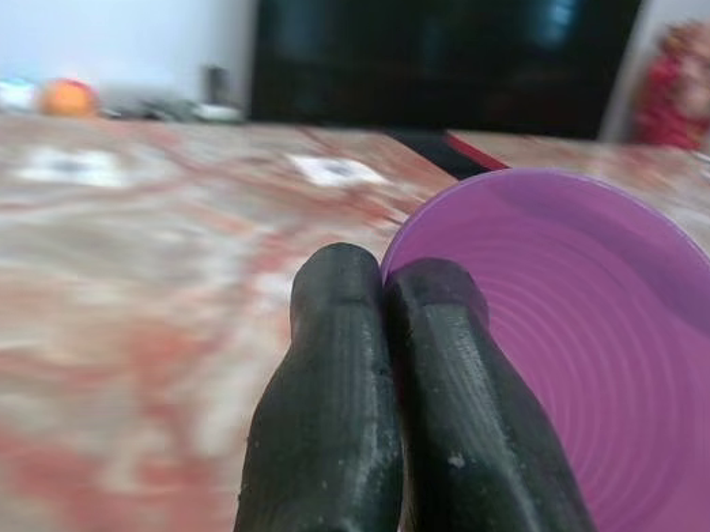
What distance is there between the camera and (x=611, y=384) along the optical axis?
128 mm

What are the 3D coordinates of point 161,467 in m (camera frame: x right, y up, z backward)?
(-0.087, -0.090, -0.245)

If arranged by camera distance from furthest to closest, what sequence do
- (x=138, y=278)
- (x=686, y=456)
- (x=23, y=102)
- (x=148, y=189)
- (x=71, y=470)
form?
1. (x=23, y=102)
2. (x=148, y=189)
3. (x=138, y=278)
4. (x=71, y=470)
5. (x=686, y=456)

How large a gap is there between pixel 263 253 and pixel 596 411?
0.347 meters

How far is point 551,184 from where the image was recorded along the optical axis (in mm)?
121

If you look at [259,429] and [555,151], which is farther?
[555,151]

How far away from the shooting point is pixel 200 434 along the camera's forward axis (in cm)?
26.5

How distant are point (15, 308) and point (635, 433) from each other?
0.341 m

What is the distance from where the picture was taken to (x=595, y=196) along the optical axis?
121mm

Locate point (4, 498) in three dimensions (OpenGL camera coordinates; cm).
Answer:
(-14.1, -9.4, -21.8)

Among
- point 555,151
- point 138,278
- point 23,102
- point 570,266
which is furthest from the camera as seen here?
point 23,102

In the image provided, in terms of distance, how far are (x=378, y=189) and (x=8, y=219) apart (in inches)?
14.72

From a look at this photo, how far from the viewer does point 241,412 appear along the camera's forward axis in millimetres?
282

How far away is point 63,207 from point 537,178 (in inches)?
17.92

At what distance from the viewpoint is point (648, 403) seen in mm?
121

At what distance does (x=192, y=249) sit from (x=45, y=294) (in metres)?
0.115

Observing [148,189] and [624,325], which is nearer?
[624,325]

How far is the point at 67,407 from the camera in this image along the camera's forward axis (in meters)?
0.266

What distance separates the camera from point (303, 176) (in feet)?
2.093

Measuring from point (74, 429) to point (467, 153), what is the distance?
0.725 metres

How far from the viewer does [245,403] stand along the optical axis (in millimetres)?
289

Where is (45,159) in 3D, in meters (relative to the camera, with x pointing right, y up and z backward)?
(-0.326, 0.112, -0.562)

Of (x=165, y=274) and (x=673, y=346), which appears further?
(x=165, y=274)
